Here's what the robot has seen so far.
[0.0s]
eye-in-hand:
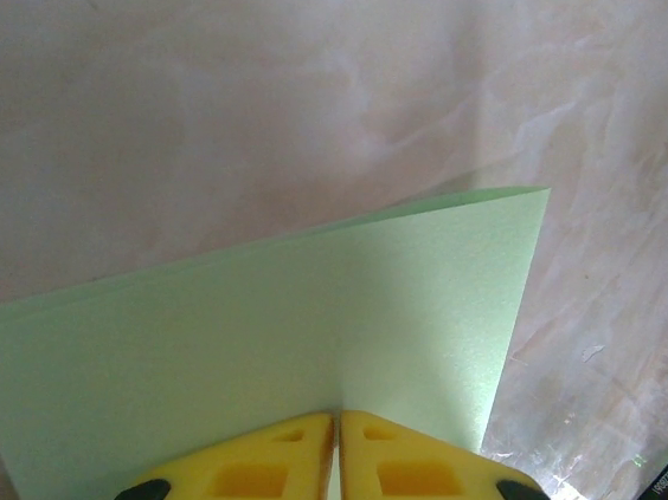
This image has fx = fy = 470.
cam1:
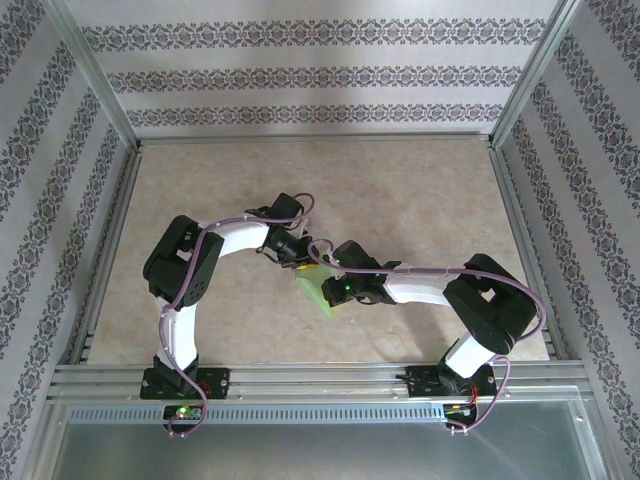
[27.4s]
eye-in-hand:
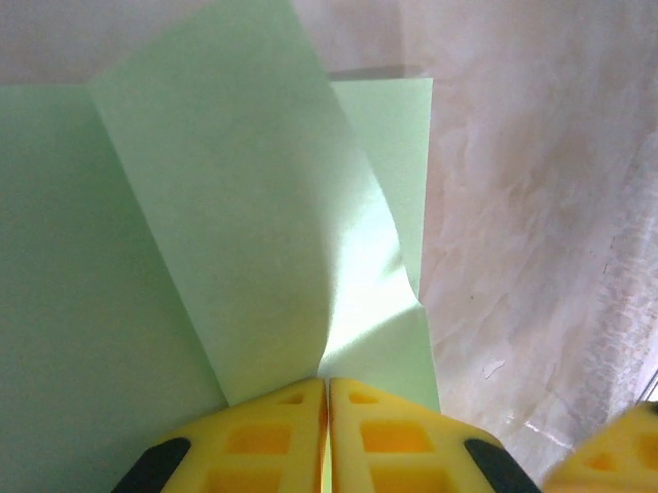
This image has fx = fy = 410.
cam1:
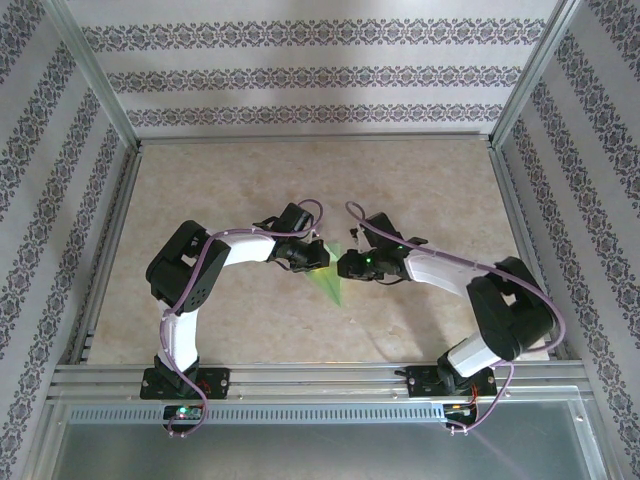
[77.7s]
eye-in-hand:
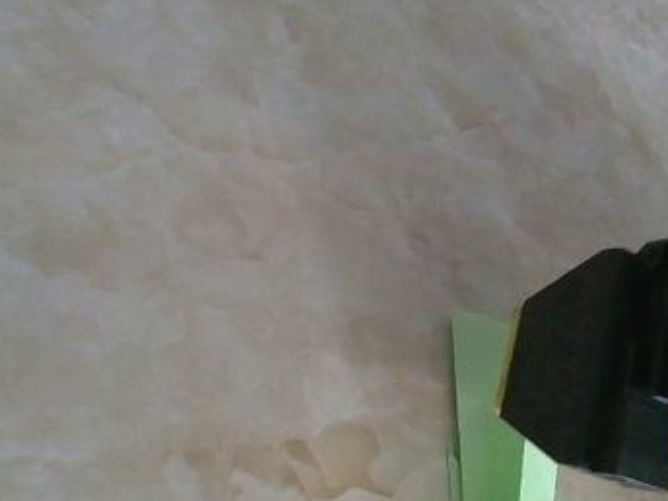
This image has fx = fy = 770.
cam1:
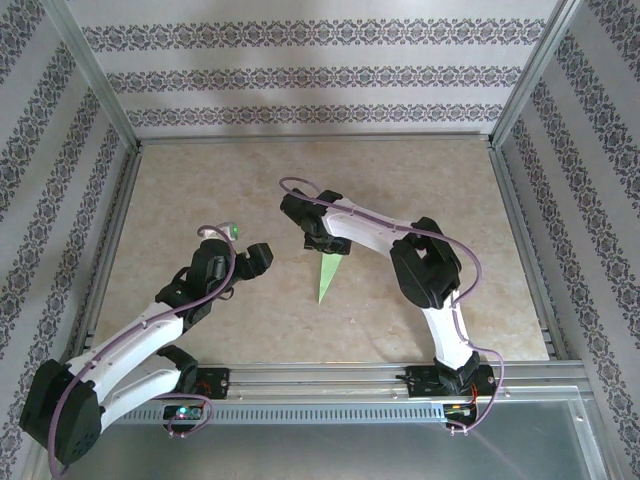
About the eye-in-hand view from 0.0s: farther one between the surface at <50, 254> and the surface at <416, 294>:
the surface at <416, 294>
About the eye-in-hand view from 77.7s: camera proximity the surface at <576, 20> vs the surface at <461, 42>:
the surface at <461, 42>
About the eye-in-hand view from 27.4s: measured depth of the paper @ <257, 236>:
7.3 cm
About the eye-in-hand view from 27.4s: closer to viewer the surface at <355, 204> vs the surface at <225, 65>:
the surface at <225, 65>
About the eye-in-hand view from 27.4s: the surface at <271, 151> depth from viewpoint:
7.0 cm
